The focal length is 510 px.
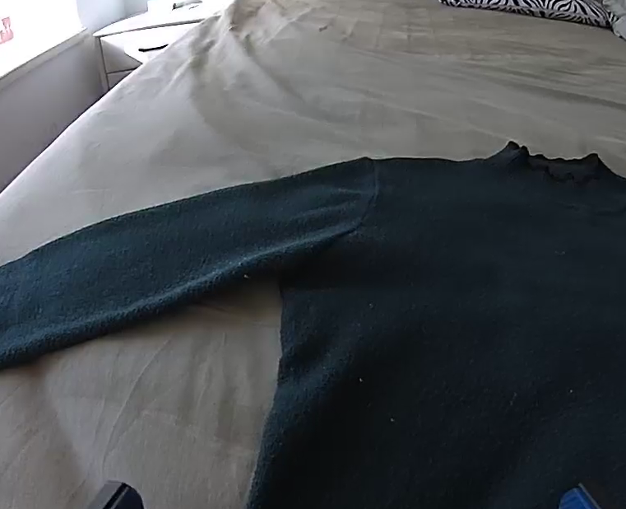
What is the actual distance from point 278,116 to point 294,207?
0.805 feet

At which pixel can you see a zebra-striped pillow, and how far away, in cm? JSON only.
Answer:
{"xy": [521, 2], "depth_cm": 148.2}

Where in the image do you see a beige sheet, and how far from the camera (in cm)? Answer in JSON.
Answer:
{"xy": [348, 96], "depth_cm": 68.5}

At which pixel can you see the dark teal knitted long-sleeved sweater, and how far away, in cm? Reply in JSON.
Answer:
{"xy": [554, 385], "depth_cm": 26.3}

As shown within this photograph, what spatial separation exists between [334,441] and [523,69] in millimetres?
848

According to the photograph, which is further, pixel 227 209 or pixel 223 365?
pixel 227 209

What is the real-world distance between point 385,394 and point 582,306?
6.32 inches

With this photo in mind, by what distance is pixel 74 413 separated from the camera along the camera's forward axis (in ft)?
0.892

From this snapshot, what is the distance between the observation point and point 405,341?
0.295 metres

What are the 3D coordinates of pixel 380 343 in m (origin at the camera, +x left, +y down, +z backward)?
(-0.040, 0.052, -0.295)

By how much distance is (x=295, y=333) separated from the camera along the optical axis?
0.996 ft

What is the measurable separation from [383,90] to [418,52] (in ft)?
0.949

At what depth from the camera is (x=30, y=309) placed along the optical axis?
0.336m

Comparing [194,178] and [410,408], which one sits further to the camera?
[194,178]

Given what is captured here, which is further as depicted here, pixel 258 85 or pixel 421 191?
pixel 258 85

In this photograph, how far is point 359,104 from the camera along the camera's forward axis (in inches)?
25.82

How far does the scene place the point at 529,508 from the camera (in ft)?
0.669

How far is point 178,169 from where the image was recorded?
0.515 meters

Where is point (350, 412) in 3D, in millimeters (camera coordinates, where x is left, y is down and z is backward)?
(-20, 82, -257)

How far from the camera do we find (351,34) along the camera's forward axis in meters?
1.069
